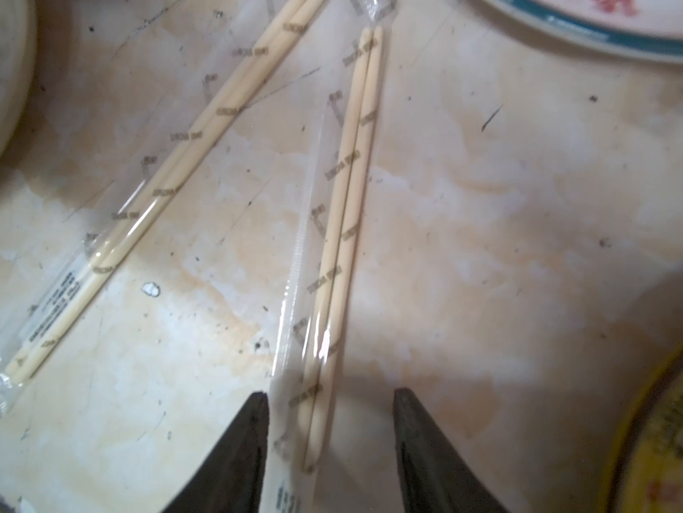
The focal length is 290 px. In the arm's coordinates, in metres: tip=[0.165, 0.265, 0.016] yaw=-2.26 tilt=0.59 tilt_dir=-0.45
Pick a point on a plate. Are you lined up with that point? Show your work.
Plate: at (639, 24)
Where the gripper would land: (333, 404)
Offset right in the picture ~ 0.090 m
Offset up in the picture ~ 0.111 m
Picture right, in the arm's axes = (cos(yaw), sin(yaw)) = (cos(-2.26), sin(-2.26)) = (-0.636, -0.772)
Picture up, in the arm's axes = (-sin(yaw), cos(yaw)) = (0.772, -0.636)
Move = offset right * picture right + offset up * picture up = 0.090 * (-0.636, -0.772) + 0.111 * (0.772, -0.636) = (0.028, -0.140) m
New position = tip + move = (0.165, 0.265) + (0.028, -0.140) = (0.193, 0.125) m
Distance to move = sqrt(0.028**2 + (-0.140)**2) = 0.143 m
Lined up (within 0.02 m)? 0.143 >= 0.02, so no
